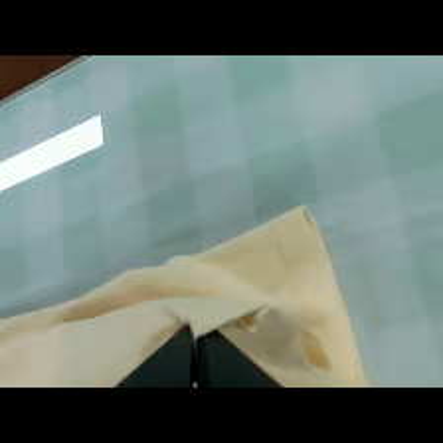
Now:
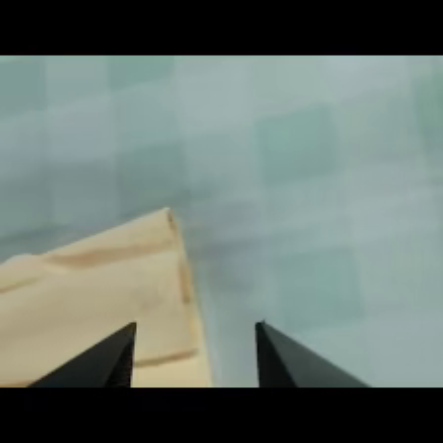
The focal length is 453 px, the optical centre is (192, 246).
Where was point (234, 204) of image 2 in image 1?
[373, 196]
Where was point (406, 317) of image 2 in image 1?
out of view
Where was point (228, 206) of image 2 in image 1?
[367, 198]
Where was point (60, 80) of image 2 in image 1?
[205, 98]
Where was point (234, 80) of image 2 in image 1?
[368, 77]
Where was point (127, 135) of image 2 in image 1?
[266, 140]
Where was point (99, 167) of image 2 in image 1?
[242, 171]
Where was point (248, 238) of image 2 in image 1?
[388, 227]
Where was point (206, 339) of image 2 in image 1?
[350, 324]
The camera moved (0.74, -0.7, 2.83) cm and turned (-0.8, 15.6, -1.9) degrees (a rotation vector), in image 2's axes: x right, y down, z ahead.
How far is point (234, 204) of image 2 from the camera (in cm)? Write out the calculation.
Match in image 1: (373, 196)
Lens distortion: small
Without the rotation = (373, 196) rotated by (0.8, -15.6, 1.9) degrees = (243, 197)
Shift in x = 243 - 234 = 9 px, too small to triangulate
Depth ≈ 23.2 cm
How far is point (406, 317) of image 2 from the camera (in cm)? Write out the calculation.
Match in image 1: out of view, so can't triangulate
Depth ≈ 21.0 cm
